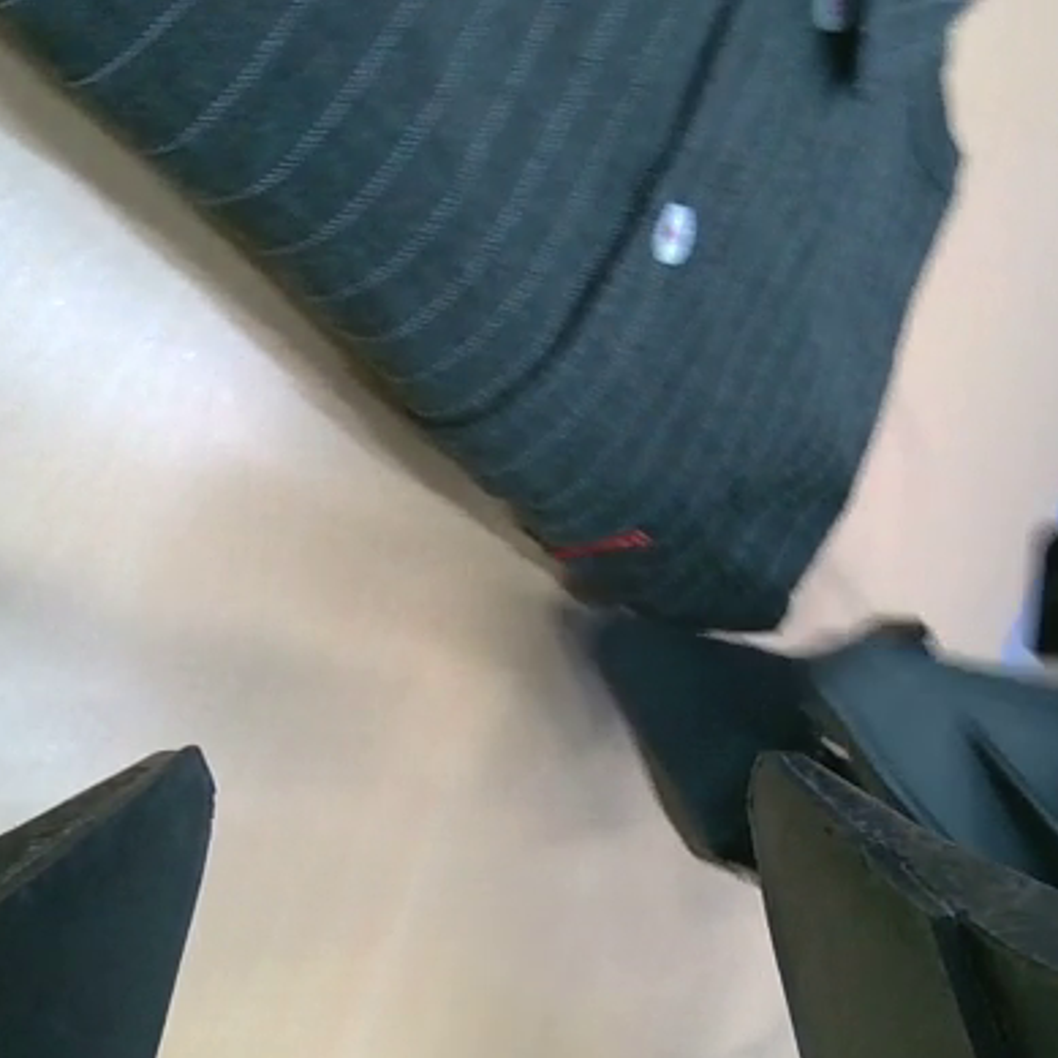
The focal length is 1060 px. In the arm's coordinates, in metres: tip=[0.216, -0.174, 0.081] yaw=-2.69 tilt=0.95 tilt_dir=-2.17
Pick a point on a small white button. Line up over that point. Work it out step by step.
Small white button: at (678, 224)
Spot straight below the gripper: (162, 623)
Error right in the image ≈ 0.095 m
Error up in the image ≈ 0.062 m
Image right, in the arm's axes = (cos(yaw), sin(yaw)) = (cos(-2.69), sin(-2.69)) = (-0.900, -0.436)
Image up, in the arm's axes = (-sin(yaw), cos(yaw)) = (0.436, -0.900)
Move = error right · image right + error up · image up = 0.095 · (-0.900, -0.436) + 0.062 · (0.436, -0.900) = (-0.058, -0.097) m
New position = tip + move = (0.216, -0.174) + (-0.058, -0.097) = (0.158, -0.271) m
Distance to move = √((-0.058)² + (-0.097)²) = 0.113 m
Lined up already (within 0.02 m)? 0.113 ≥ 0.02, so no
